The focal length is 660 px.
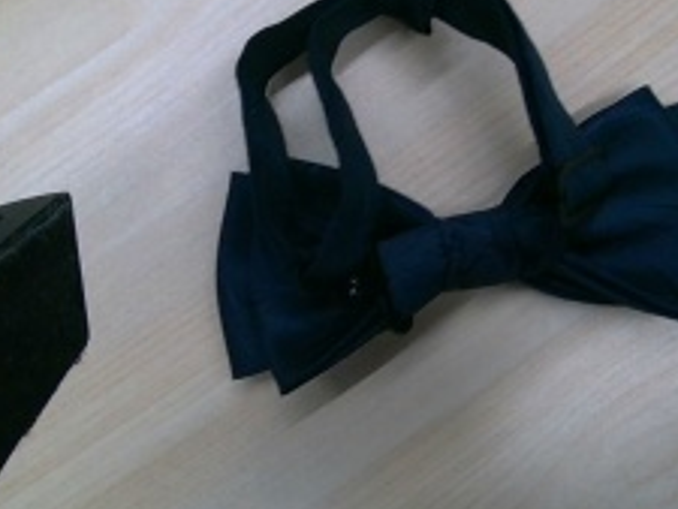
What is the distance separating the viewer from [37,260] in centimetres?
8.2

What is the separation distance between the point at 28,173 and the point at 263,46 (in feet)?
0.23

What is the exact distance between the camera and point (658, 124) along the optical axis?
145 millimetres

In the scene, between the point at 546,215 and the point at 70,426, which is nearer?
the point at 546,215

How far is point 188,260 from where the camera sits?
0.16 m

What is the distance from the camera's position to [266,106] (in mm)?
155

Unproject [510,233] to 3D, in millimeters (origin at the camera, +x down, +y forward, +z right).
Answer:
(-5, 141, 37)

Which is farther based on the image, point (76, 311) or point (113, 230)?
point (113, 230)

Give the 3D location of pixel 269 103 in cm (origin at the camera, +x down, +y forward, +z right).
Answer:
(-3.7, 15.8, -1.7)

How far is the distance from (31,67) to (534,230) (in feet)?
0.44

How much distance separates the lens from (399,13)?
0.15 m

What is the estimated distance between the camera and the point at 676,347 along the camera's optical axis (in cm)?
15.2

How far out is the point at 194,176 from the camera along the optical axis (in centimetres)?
16.4

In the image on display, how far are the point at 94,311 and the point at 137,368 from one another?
0.02m

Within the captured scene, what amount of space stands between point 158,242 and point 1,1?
78 millimetres

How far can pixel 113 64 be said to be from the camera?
0.17 m

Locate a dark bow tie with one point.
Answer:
[474, 230]

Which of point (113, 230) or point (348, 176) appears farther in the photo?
point (113, 230)
